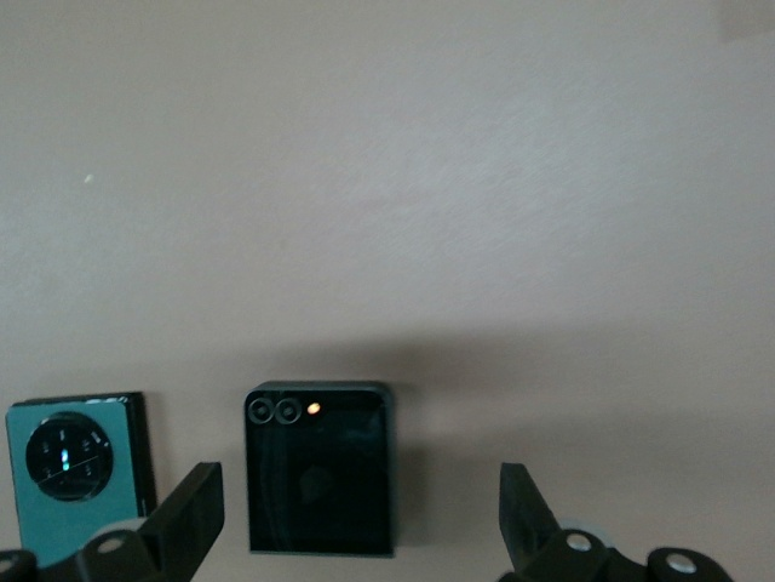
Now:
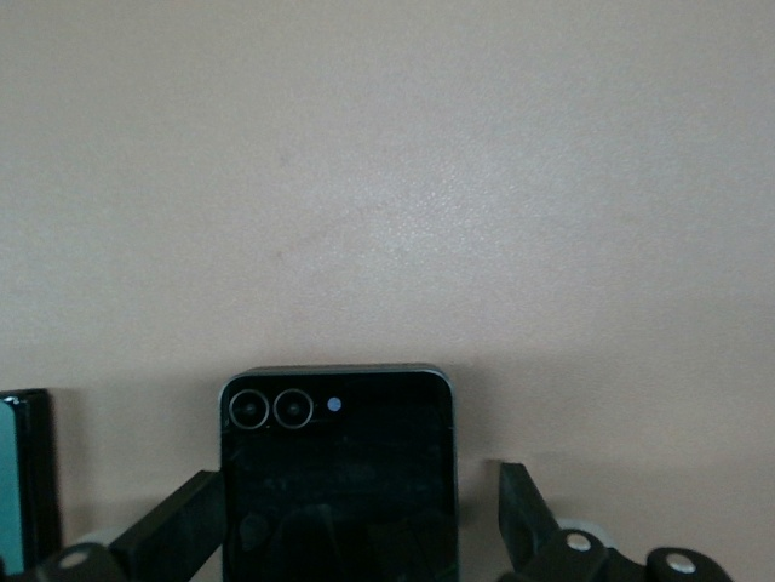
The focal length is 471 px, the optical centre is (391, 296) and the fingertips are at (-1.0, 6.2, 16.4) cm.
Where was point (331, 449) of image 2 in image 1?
[314, 435]
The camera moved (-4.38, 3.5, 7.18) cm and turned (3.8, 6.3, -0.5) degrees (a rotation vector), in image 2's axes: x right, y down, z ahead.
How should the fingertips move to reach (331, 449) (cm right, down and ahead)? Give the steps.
Same point in image 1: (314, 435)
Lens distortion: small
With the camera's turn undone = (314, 435) rotated by (-3.8, -6.3, 0.5) degrees = (256, 473)
Disparity in x = 256 - 331 = -75 px
Pixels from centre = 256 - 391 = -135 px
Depth = (focal length * move right - pixels from centre * move ahead) / disparity = (471 * (-4.38) - (-135) * 7.18) / (-75) = (-2062.98 - (-969.3)) / (-75) = -1093.68 / (-75) = 14.6 cm
Right of the camera = (x - centre x) * depth / focal length = (331 - 391) * 14.6 / 471 = -1.9 cm
Down from the camera = (y - centre y) * depth / focal length = (449 - 296) * 14.6 / 471 = 4.7 cm
From the fingertips = (right, down, depth) - fingertips = (-1.9, 4.7, 14.6) - (-1.0, 6.2, 16.4) = (-0.9, -1.5, -1.8) cm
Is that point where the fingertips would close? maybe
